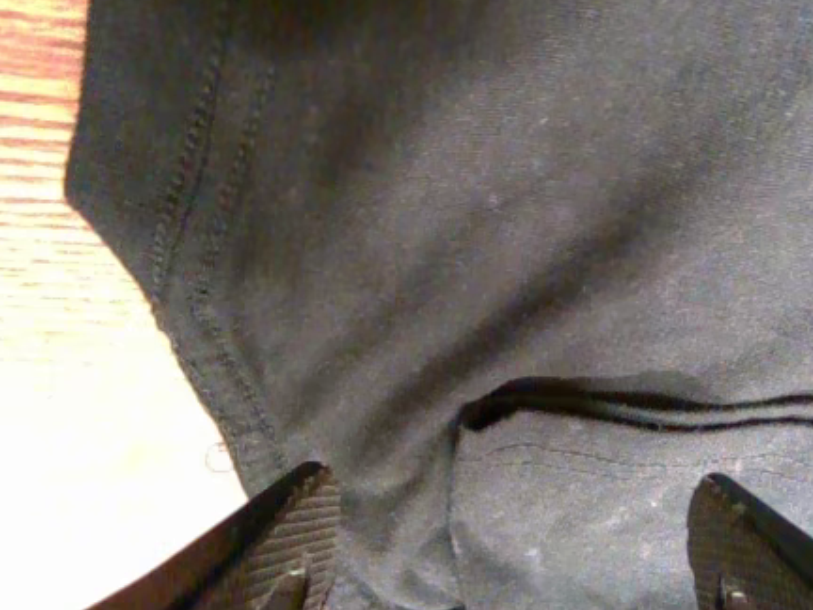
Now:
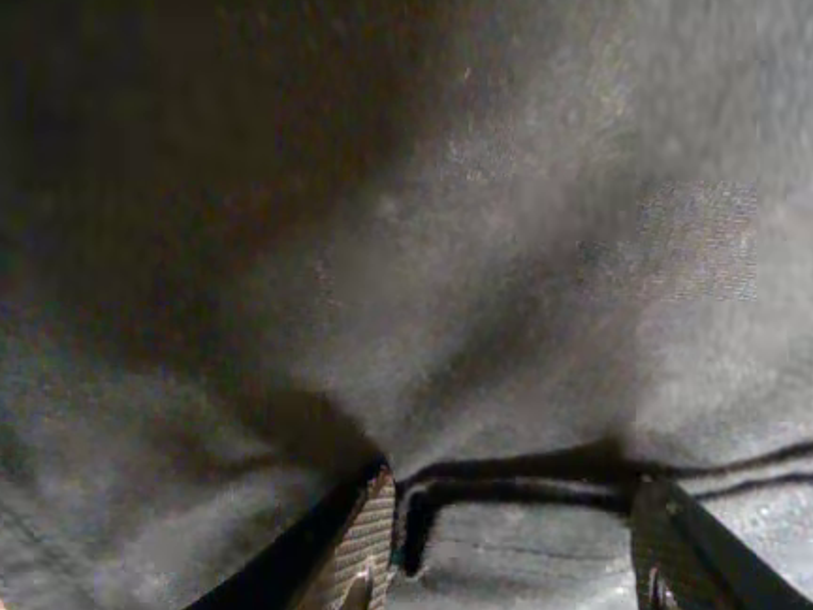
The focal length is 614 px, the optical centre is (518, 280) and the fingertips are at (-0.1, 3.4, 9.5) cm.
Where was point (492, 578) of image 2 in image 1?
[552, 474]
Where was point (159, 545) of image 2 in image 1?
[328, 426]
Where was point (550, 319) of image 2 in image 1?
[598, 282]
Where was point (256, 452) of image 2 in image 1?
[394, 362]
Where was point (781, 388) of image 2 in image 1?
[779, 346]
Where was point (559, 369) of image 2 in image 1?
[605, 320]
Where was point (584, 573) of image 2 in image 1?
[622, 473]
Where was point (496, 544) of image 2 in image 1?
[558, 447]
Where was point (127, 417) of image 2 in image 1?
[319, 331]
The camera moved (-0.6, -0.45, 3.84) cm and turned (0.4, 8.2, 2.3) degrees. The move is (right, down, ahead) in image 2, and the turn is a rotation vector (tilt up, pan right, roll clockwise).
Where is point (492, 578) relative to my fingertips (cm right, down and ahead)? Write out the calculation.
Same point in image 1: (552, 474)
Lens distortion: small
With the camera's turn undone = (552, 474) rotated by (-0.4, -8.2, -2.3) degrees = (472, 479)
Shift in y = 479 - 578 = -99 px
Pixels from centre = 479 - 280 = 199 px
Depth = (focal length × move down - pixels from centre × move ahead) / shift = (614 × (-0.45) - 199 × 3.84) / (-99) = (-276.3 - 764.16) / (-99) = -1040.46 / (-99) = 10.5 cm
Right of the camera = (x - centre x) × depth / focal length = (492 - 518) × 10.5 / 614 = -0.4 cm
Down from the camera = (y - centre y) × depth / focal length = (578 - 280) × 10.5 / 614 = 5.1 cm
Offset = (right, down, depth) - fingertips = (-0.4, 5.1, 10.5) - (-0.1, 3.4, 9.5) = (-0.3, 1.7, 1.0) cm
Would the fingertips close on that exact spot? no
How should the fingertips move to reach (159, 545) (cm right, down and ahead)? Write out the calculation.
Same point in image 1: (328, 426)
Lens distortion: small
With the camera's turn undone = (328, 426) rotated by (-0.4, -8.2, -2.3) degrees = (233, 449)
Shift in y = 449 - 545 = -96 px
Pixels from centre = 449 - 280 = 169 px
Depth = (focal length × move down - pixels from centre × move ahead) / shift = (614 × (-0.45) - 169 × 3.84) / (-96) = (-276.3 - 648.96) / (-96) = -925.26 / (-96) = 9.6 cm
Right of the camera = (x - centre x) × depth / focal length = (159 - 518) × 9.6 / 614 = -5.6 cm
Down from the camera = (y - centre y) × depth / focal length = (545 - 280) × 9.6 / 614 = 4.1 cm
Offset = (right, down, depth) - fingertips = (-5.6, 4.1, 9.6) - (-0.1, 3.4, 9.5) = (-5.5, 0.7, 0.1) cm
Would the fingertips close on that exact spot? no
